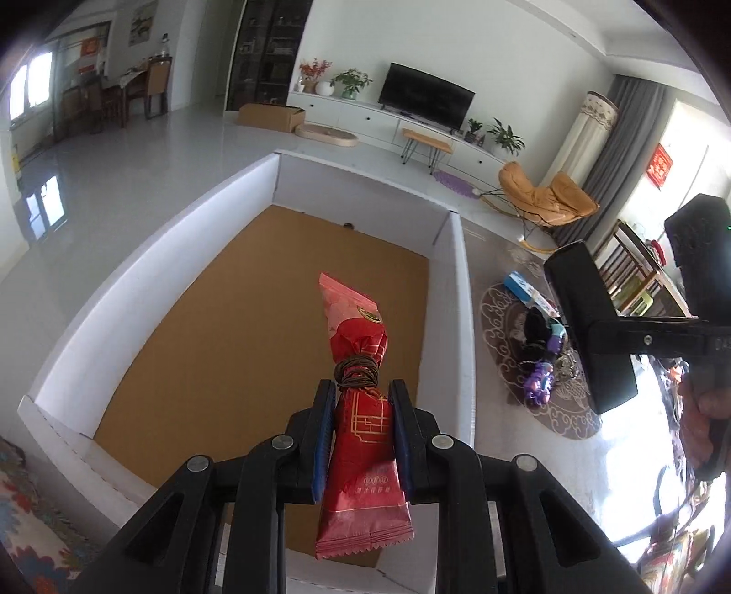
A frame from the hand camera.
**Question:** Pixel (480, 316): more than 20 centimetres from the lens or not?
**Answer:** yes

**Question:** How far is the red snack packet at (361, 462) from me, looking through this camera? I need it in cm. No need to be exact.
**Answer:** 9 centimetres or so.

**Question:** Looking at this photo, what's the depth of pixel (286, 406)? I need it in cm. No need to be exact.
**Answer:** 25 centimetres or so.

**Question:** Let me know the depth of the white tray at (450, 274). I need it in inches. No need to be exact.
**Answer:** The camera is 12 inches from the white tray at (450, 274).

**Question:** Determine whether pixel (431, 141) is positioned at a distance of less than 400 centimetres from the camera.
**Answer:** yes

